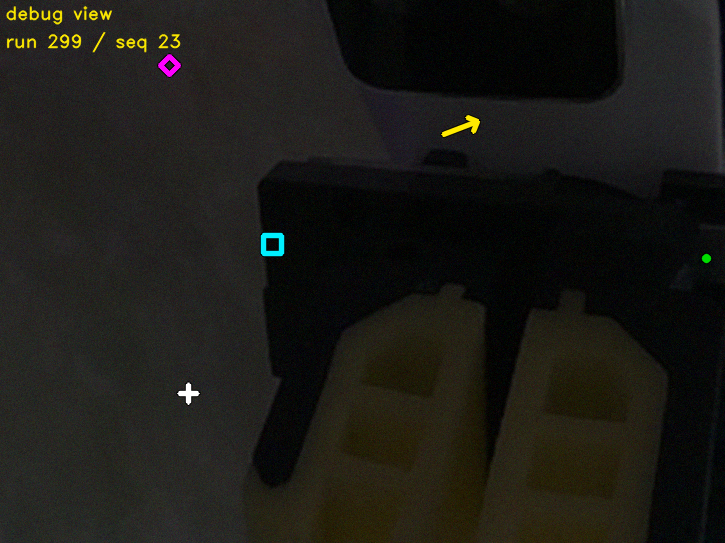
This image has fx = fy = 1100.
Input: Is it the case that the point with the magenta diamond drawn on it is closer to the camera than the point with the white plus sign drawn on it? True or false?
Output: False
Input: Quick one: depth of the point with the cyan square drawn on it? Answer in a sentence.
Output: The camera sees the point with the cyan square drawn on it at a depth of 18.7 cm.
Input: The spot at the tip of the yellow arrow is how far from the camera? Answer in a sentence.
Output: In this image, the depth of the spot at the tip of the yellow arrow is roughly 18.2 cm.
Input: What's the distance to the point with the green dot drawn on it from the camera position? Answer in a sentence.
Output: The distance from the camera to the point with the green dot drawn on it is 17.4 cm.
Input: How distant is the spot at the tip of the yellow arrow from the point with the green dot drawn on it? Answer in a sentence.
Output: Measured in 3D, the distance from the point with the green dot drawn on it to the spot at the tip of the yellow arrow is 4.2 cm.
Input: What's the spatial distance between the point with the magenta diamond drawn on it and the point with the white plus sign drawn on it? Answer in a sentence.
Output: Straight-line distance, the point with the magenta diamond drawn on it to the point with the white plus sign drawn on it: 18.6 cm.
